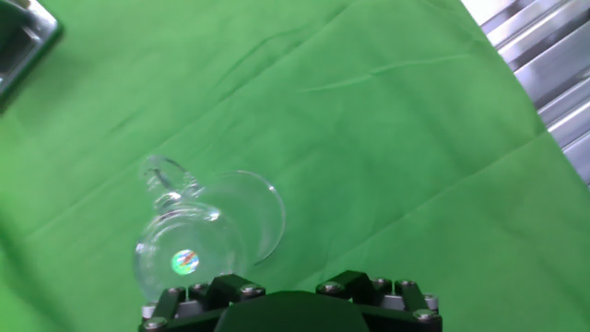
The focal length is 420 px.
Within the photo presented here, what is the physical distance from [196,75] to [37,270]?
24.6 cm

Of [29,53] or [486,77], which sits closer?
[486,77]

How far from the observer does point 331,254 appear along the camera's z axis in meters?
0.381

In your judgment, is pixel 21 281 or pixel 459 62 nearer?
pixel 459 62

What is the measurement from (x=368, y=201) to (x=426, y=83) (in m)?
0.115

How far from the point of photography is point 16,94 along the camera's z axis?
39.8 cm

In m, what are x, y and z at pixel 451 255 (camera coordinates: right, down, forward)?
(0.136, 0.083, 0.371)

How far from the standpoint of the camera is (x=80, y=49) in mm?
389

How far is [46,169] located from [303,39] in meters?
0.273

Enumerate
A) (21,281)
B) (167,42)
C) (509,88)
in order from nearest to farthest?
1. (509,88)
2. (167,42)
3. (21,281)

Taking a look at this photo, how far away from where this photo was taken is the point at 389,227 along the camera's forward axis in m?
0.374

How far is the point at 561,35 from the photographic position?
1.163 feet

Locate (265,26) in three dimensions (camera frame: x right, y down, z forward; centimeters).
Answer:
(-2.9, -12.1, 37.3)

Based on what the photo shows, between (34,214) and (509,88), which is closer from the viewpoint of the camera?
(509,88)

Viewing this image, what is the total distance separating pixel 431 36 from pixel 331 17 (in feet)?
0.289

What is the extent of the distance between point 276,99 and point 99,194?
0.191 m

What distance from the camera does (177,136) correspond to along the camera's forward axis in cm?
38.7

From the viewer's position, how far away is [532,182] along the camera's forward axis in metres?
0.359

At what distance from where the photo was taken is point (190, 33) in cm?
38.0

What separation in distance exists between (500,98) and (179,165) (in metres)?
0.290

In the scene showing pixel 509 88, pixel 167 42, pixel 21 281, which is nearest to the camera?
pixel 509 88

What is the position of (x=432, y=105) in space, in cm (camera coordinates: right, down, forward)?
(11.7, -4.9, 36.4)

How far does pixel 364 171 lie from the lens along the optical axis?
1.224ft
